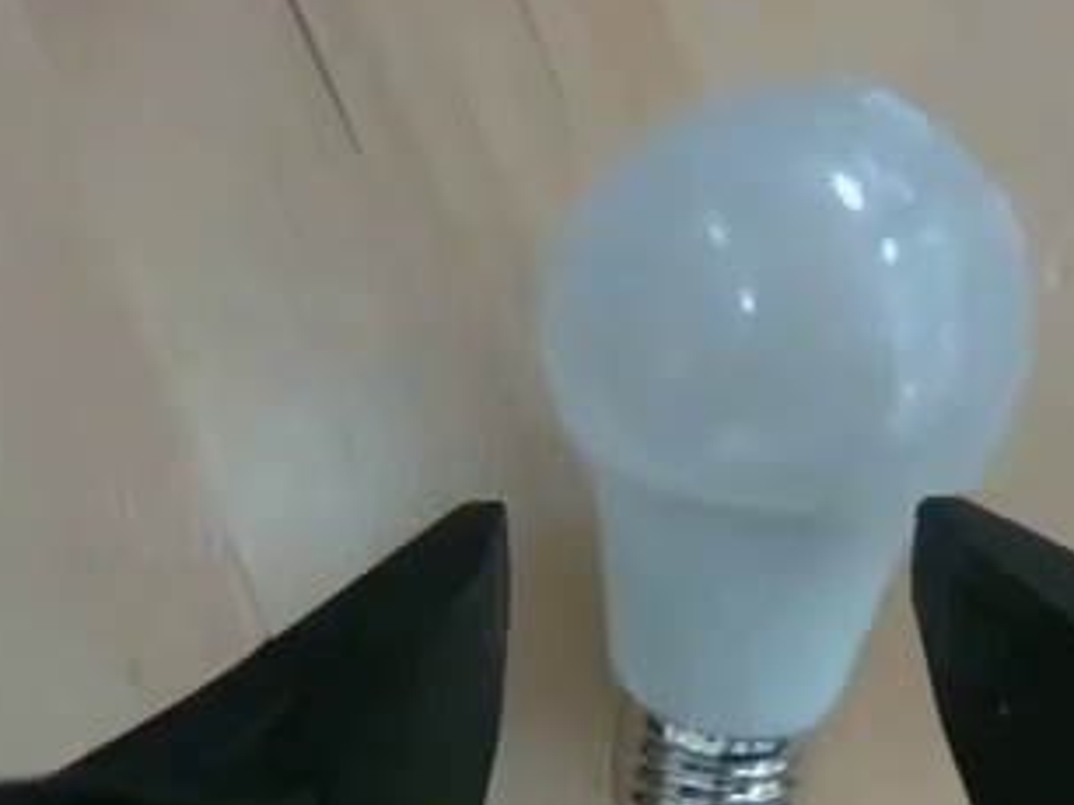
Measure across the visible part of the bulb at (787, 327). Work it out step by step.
Physical size ≈ 8.8 cm
Opposite edges: (613, 648), (908, 107)
Size in pixels = √((908 - 613)² + (648 - 107)²) = 616 px
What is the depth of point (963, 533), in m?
0.097
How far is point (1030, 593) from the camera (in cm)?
8.4
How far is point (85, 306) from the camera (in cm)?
17.2
